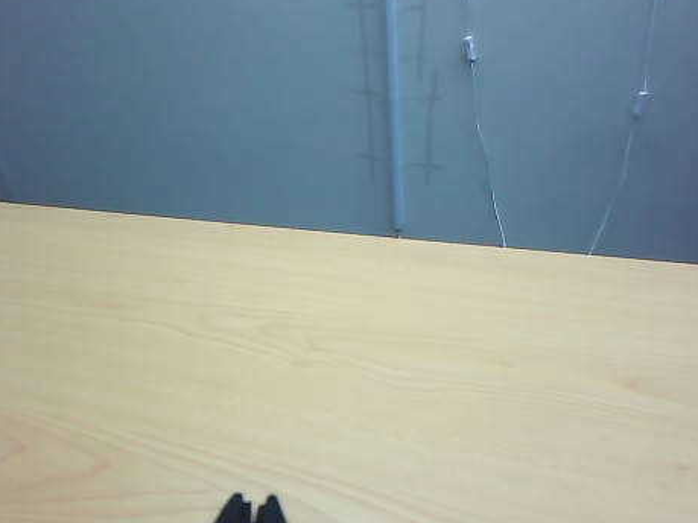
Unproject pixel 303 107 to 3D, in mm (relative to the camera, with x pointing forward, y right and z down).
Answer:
(2226, -148, -499)

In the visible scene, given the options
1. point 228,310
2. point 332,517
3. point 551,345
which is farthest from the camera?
point 228,310

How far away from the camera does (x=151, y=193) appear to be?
2.52m

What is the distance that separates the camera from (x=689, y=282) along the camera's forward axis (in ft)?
2.20

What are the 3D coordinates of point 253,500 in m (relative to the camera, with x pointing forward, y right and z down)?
(0.464, -0.064, 0.161)

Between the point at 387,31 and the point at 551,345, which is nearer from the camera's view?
the point at 551,345

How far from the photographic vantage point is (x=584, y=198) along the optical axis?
2.13 m

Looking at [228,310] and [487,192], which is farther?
[487,192]

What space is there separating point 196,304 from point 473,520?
355 millimetres

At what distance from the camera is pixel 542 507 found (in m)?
0.45

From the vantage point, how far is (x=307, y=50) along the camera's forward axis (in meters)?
2.13

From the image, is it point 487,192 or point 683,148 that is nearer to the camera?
point 683,148

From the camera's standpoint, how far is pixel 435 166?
2.21m

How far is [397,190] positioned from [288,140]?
1.319 feet

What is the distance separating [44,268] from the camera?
30.38 inches

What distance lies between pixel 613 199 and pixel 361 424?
1.79 metres

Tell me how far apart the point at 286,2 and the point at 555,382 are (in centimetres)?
178.6

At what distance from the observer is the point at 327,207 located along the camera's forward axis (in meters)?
2.39

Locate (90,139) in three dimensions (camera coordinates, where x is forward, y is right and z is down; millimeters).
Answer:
(2450, -928, -439)

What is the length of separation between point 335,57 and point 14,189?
1411 mm

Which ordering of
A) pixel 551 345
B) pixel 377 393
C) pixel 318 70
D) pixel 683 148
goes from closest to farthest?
1. pixel 377 393
2. pixel 551 345
3. pixel 683 148
4. pixel 318 70

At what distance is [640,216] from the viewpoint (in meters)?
2.11

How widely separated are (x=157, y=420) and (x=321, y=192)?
186.6cm
